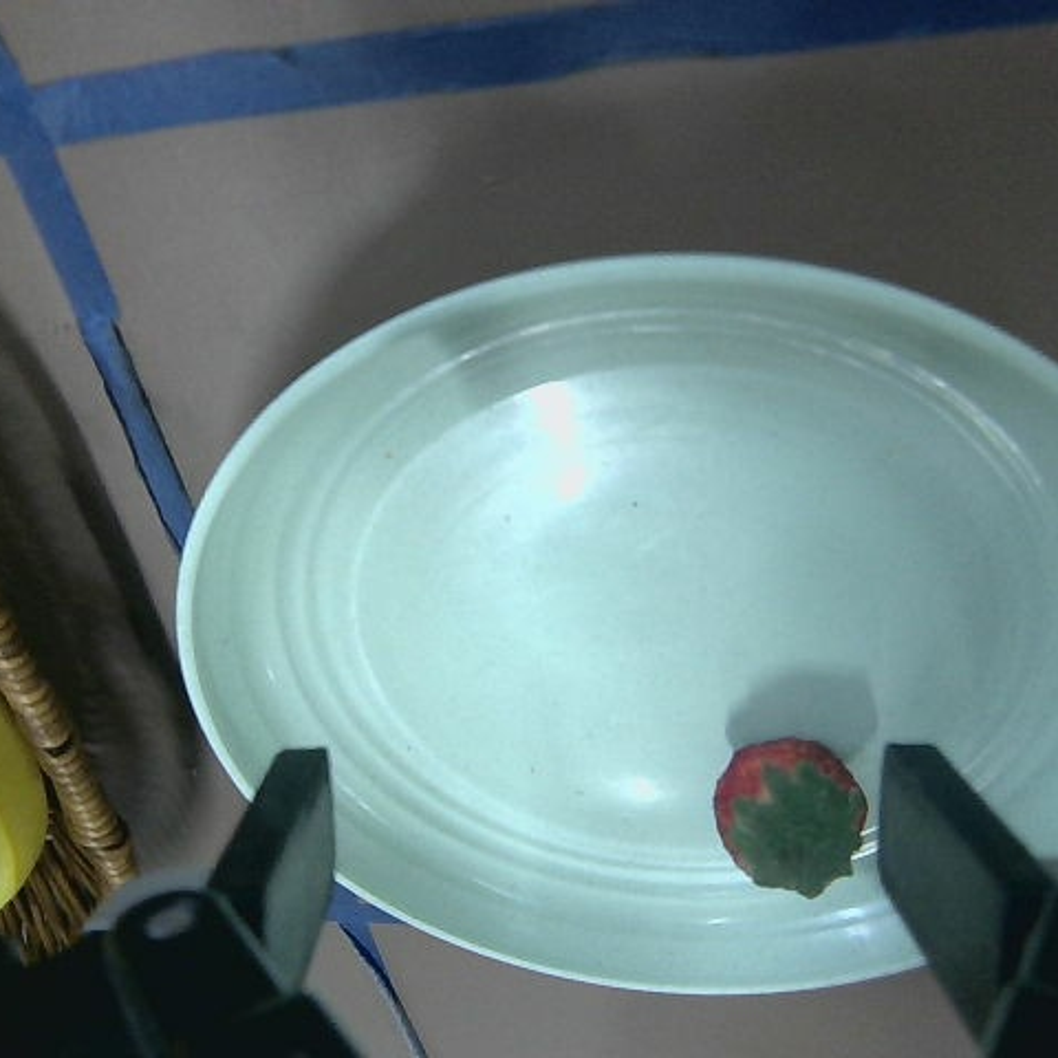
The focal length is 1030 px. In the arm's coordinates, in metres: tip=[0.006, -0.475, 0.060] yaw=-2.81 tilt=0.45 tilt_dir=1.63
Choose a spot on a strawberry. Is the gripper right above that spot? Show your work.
Strawberry: at (790, 805)
Going straight down, the gripper lands at: (628, 554)
Error right in the picture ≈ 0.036 m
Error up in the picture ≈ -0.048 m
Picture right, in the arm's axes = (cos(yaw), sin(yaw)) = (cos(-2.81), sin(-2.81)) = (-0.946, -0.326)
Picture up, in the arm's axes = (-sin(yaw), cos(yaw)) = (0.326, -0.946)
Move = error right · picture right + error up · picture up = 0.036 · (-0.946, -0.326) + (-0.048) · (0.326, -0.946) = (-0.050, 0.034) m
Goal = tip + move = (0.006, -0.475) + (-0.050, 0.034) = (-0.044, -0.441) m
Distance to move = √((-0.050)² + 0.034²) = 0.060 m
Lined up (within 0.02 m)? 0.060 ≥ 0.02, so no
